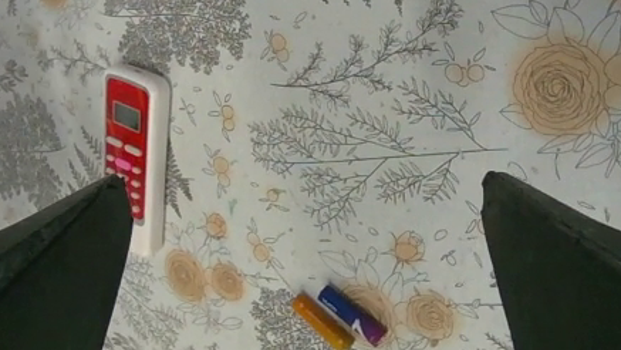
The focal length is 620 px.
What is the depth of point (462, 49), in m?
0.290
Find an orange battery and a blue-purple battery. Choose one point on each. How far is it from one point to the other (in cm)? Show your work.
Orange battery: pixel (306, 308), depth ≈ 37.0 cm
Blue-purple battery: pixel (368, 329), depth ≈ 34.6 cm
Difference in the image plane ≈ 3.6 cm
Depth difference = 37.0 − 34.6 = 2.4 cm
Distance = √(difference in the image plane² + depth difference²) = √(3.6² + 2.4²) = 4.3 cm
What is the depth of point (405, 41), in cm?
30.6
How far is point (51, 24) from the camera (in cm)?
46.9
